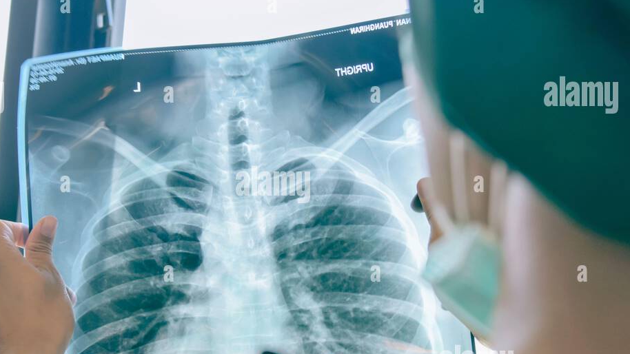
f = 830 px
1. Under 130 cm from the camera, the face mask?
yes
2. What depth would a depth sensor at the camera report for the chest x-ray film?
approximately 70.5 cm
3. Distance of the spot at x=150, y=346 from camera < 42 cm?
no
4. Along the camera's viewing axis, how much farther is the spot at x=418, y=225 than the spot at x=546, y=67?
approximately 20.4 cm
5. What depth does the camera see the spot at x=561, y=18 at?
approximately 47.7 cm
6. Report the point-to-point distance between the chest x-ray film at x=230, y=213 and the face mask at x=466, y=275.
approximately 22.5 cm
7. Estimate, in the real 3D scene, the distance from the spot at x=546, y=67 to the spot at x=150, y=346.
approximately 38.4 cm
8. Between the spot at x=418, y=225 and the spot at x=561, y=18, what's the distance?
approximately 23.8 cm
